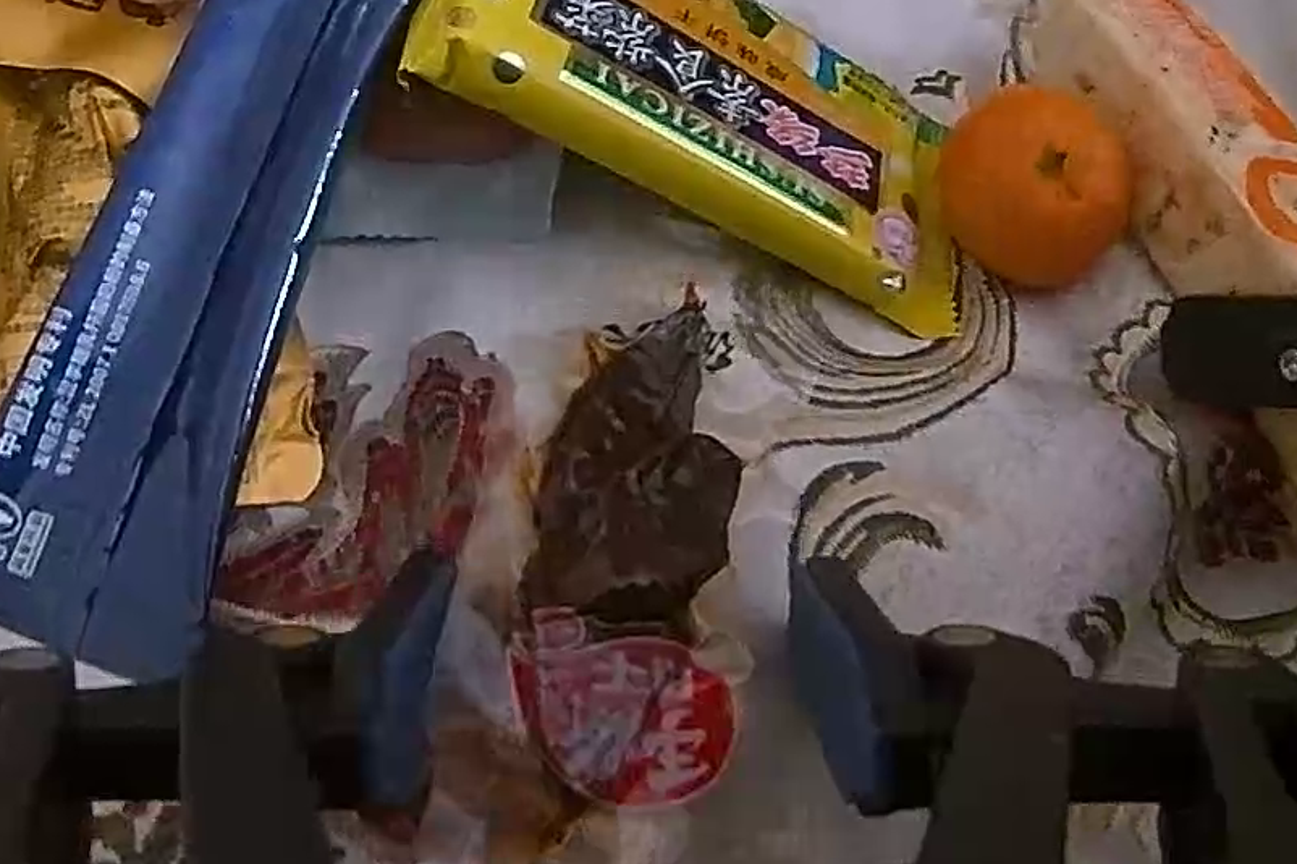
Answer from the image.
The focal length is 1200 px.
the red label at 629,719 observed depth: 0.137m
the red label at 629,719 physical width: 0.027m
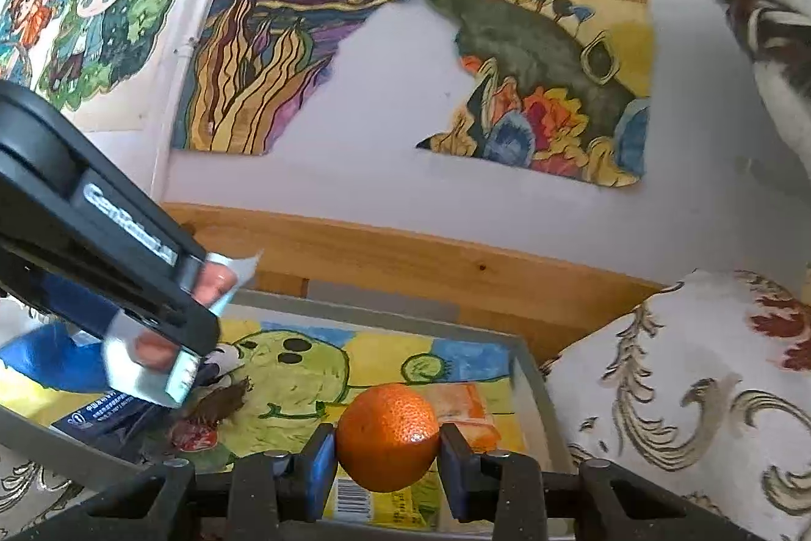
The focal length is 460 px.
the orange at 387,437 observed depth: 0.127m
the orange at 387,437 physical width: 0.030m
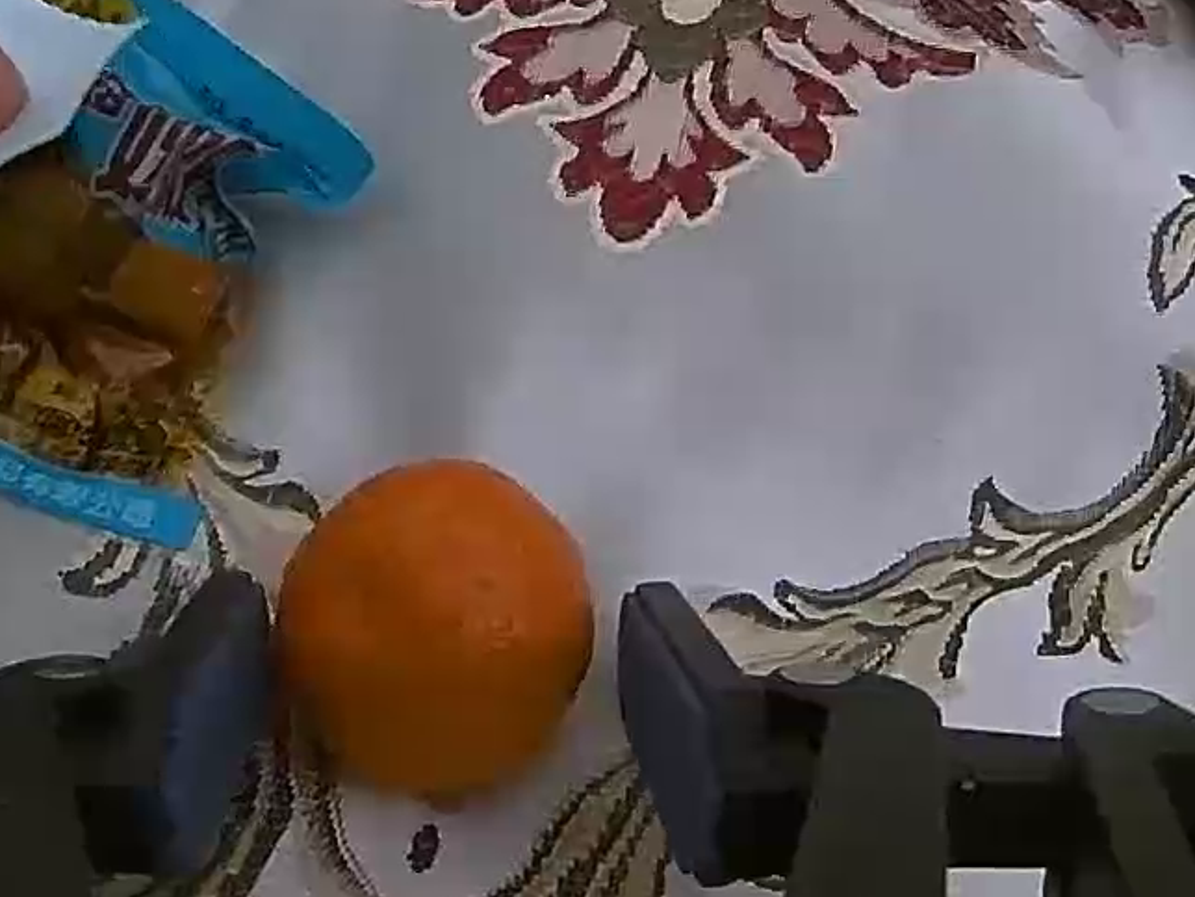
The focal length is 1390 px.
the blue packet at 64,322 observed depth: 0.190m
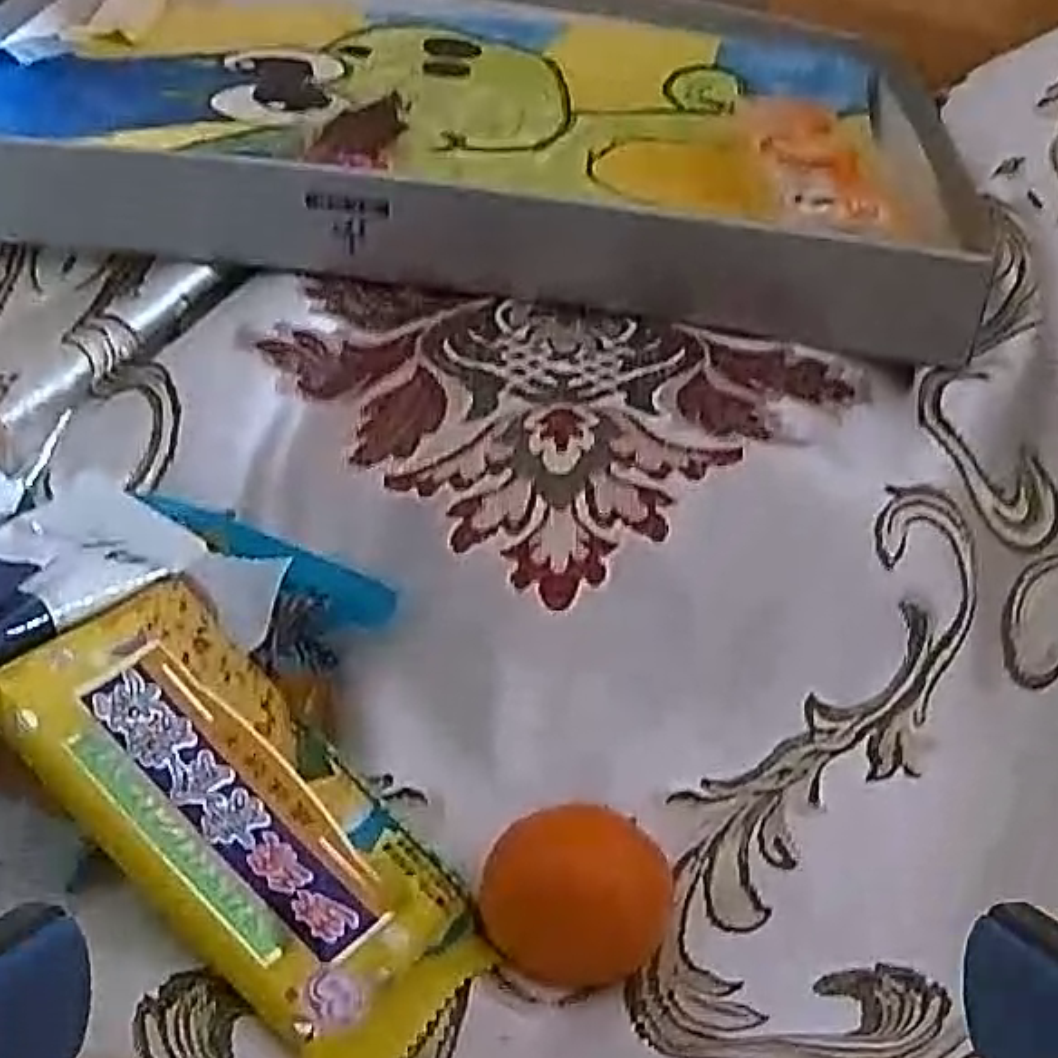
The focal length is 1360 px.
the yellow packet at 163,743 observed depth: 0.251m
